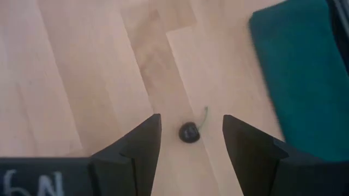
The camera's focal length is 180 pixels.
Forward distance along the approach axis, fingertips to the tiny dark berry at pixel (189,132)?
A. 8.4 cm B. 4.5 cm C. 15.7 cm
A. 8.4 cm
